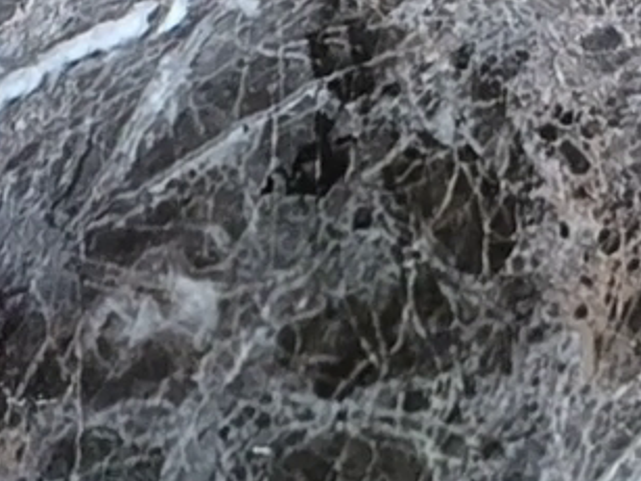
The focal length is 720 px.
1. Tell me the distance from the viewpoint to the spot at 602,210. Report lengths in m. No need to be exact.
0.11 m
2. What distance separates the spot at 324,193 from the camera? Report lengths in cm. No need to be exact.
11 cm
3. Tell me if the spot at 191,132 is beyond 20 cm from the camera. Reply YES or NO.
NO
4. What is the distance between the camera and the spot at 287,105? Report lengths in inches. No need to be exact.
4 in
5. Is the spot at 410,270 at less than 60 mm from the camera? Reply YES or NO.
NO
